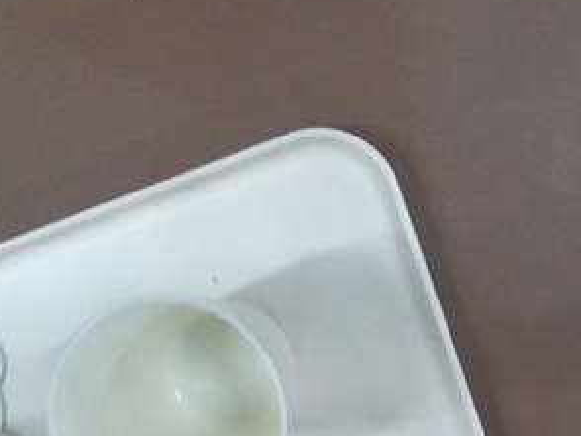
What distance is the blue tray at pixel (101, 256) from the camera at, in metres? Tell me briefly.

I can't find the blue tray in this picture.

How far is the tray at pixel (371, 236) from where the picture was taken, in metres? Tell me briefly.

Somewhere near 0.306 m.

